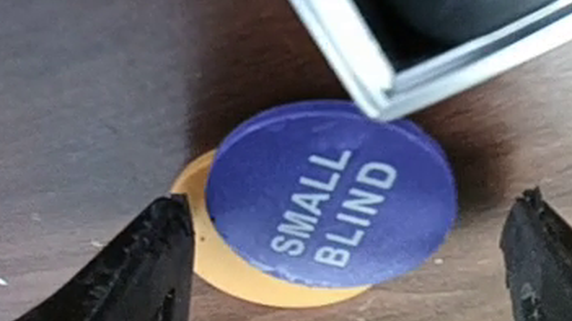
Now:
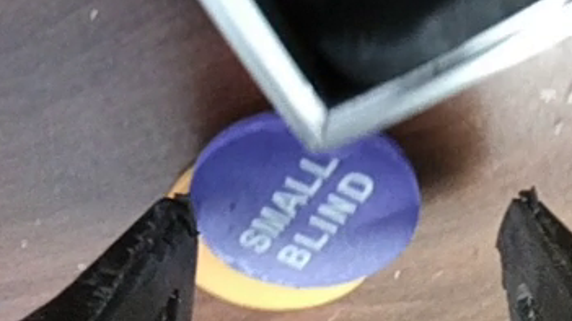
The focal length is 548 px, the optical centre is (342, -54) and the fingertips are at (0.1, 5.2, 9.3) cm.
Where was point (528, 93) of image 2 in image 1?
out of view
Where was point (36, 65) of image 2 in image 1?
[53, 21]
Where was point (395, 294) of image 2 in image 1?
[434, 282]
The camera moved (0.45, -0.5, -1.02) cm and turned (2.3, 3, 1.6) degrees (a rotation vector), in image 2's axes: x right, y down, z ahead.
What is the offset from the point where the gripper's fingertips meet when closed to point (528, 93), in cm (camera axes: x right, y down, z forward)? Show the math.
Same point in image 1: out of view, so can't triangulate
Depth ≈ 10.2 cm
Right of the camera ≈ 3.7 cm
Down from the camera ≈ 2.9 cm
From the fingertips = (right, down, depth) - fingertips = (3.7, 2.9, 10.2) - (0.1, 5.2, 9.3) = (3.6, -2.3, 0.9) cm
Would closing now pinch that exact spot? no
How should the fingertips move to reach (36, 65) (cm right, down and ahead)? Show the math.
Same point in image 1: (53, 21)
Lens distortion: too large to triangulate
Depth ≈ 9.7 cm
Right of the camera ≈ -6.2 cm
Down from the camera ≈ 2.4 cm
From the fingertips = (right, down, depth) - fingertips = (-6.2, 2.4, 9.7) - (0.1, 5.2, 9.3) = (-6.3, -2.8, 0.4) cm
Would closing now pinch that exact spot? no
